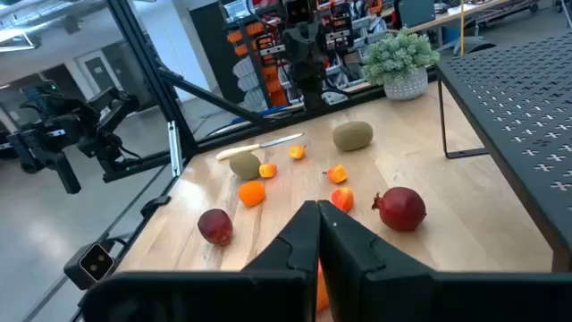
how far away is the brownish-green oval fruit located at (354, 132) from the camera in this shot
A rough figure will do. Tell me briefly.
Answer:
50 cm from the camera.
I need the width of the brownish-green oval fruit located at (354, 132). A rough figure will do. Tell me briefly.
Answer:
The brownish-green oval fruit located at (354, 132): about 7 cm.
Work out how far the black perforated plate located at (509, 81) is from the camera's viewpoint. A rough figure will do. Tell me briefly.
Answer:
Around 24 cm.
